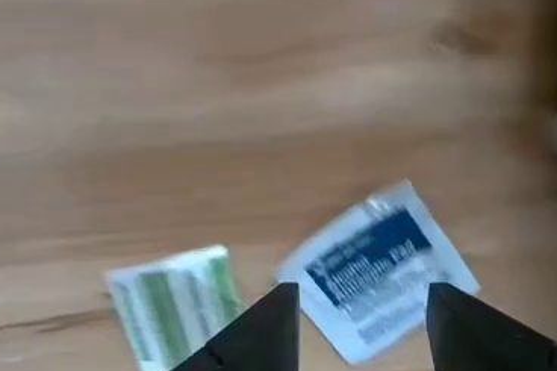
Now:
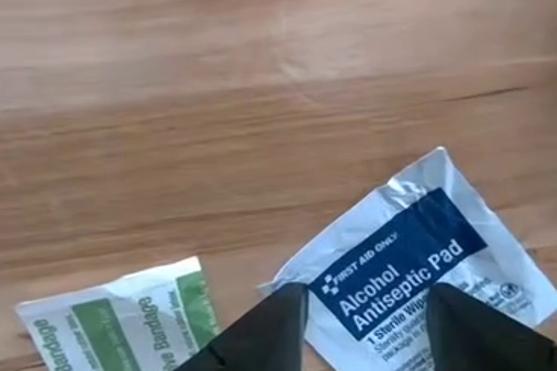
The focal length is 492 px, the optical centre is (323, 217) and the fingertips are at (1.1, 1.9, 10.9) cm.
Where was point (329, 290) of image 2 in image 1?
[319, 272]
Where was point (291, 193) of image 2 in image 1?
[297, 204]
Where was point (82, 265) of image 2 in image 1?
[150, 248]
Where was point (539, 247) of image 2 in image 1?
[475, 251]
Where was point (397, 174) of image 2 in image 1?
[373, 195]
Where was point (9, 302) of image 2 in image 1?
[102, 271]
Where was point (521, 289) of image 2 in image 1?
[451, 278]
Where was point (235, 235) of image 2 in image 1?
[255, 231]
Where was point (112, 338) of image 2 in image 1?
[166, 300]
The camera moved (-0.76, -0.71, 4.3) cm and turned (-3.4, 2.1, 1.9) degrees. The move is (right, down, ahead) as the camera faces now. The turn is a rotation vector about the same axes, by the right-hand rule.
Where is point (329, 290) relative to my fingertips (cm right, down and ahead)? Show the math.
Same point in image 1: (319, 272)
Lens distortion: small
Without the rotation = (319, 272) rotated by (3.4, -2.1, -1.9) degrees = (302, 243)
Shift in y = 243 - 290 = -47 px
Pixels from centre = 243 - 217 = 26 px
Depth = (focal length * move down - pixels from centre * move ahead) / shift = (492 * (-0.71) - 26 * 4.3) / (-47) = (-349.32 - 111.8) / (-47) = -461.12 / (-47) = 9.8 cm
Right of the camera = (x - centre x) * depth / focal length = (329 - 323) * 9.8 / 492 = 0.1 cm
Down from the camera = (y - centre y) * depth / focal length = (290 - 217) * 9.8 / 492 = 1.5 cm
Offset = (right, down, depth) - fingertips = (0.1, 1.5, 9.8) - (1.1, 1.9, 10.9) = (-1.0, -0.4, -1.1) cm
Between the fingers? yes
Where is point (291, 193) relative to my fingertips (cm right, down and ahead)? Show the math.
Same point in image 1: (297, 204)
Lens distortion: small
Without the rotation = (297, 204) rotated by (3.4, -2.1, -1.9) degrees = (278, 176)
Shift in y = 176 - 193 = -17 px
Pixels from centre = 176 - 217 = -41 px
Depth = (focal length * move down - pixels from centre * move ahead) / shift = (492 * (-0.71) - (-41) * 4.3) / (-17) = (-349.32 - (-176.3)) / (-17) = -173.02 / (-17) = 10.2 cm
Right of the camera = (x - centre x) * depth / focal length = (291 - 323) * 10.2 / 492 = -0.7 cm
Down from the camera = (y - centre y) * depth / focal length = (193 - 217) * 10.2 / 492 = -0.5 cm
Offset = (right, down, depth) - fingertips = (-0.7, -0.5, 10.2) - (1.1, 1.9, 10.9) = (-1.8, -2.4, -0.7) cm
Between the fingers? no
